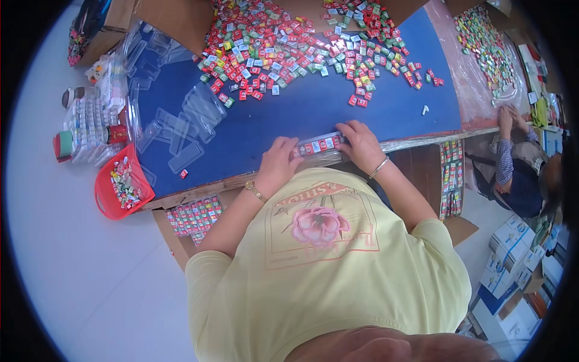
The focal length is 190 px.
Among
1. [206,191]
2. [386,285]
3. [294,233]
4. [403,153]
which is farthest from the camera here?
[403,153]

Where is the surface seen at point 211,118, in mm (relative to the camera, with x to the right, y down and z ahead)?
(-213, -176, 449)

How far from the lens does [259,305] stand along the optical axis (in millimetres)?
169

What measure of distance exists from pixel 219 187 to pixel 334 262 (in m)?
0.39

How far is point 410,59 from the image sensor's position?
35.8 centimetres

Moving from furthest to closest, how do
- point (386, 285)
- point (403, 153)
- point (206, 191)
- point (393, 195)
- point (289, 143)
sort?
point (403, 153)
point (206, 191)
point (289, 143)
point (393, 195)
point (386, 285)

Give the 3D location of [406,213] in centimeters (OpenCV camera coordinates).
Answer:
(24.2, 6.3, 33.1)

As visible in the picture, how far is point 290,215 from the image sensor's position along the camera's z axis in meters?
0.26

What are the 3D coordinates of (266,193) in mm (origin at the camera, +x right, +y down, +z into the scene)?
(-49, 19, 376)

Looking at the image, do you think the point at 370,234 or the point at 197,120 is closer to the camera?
the point at 370,234

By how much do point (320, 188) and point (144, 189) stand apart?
2.017 feet

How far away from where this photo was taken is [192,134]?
0.47m

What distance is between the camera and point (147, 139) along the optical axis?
1.538ft

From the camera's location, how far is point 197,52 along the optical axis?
352 millimetres

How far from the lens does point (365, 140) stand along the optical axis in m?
0.36

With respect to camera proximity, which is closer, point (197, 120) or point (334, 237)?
point (334, 237)

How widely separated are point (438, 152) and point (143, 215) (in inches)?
47.27

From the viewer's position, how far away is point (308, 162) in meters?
0.45

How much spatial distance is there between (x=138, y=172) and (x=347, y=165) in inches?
27.51

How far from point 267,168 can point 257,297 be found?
10.30 inches

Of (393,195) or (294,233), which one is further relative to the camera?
(393,195)

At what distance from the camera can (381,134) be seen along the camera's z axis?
43.5cm

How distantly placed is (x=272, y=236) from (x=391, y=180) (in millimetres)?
261
